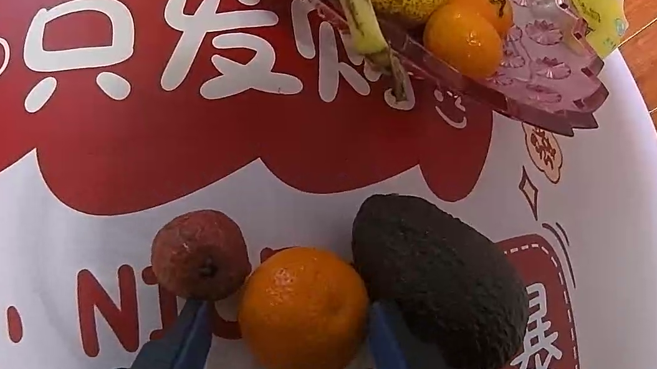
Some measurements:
farthest of the orange and the pink tray: the pink tray
the reddish-brown fruit width, estimated: 3.2 cm
Euclidean the reddish-brown fruit near [200, 255]–the pink tray near [555, 62]: 24.2 cm
the dark avocado camera depth: 11.4 cm
